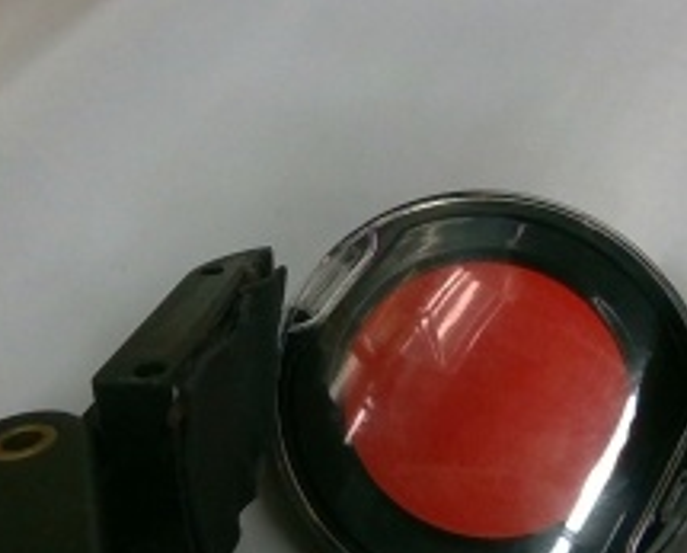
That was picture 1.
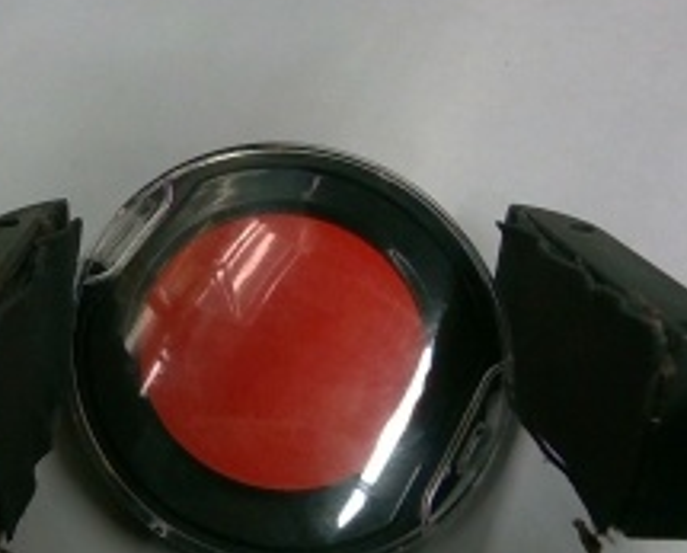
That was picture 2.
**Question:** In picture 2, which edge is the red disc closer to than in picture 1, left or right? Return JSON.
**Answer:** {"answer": "left"}

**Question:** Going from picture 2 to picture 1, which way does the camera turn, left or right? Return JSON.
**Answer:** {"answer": "left"}

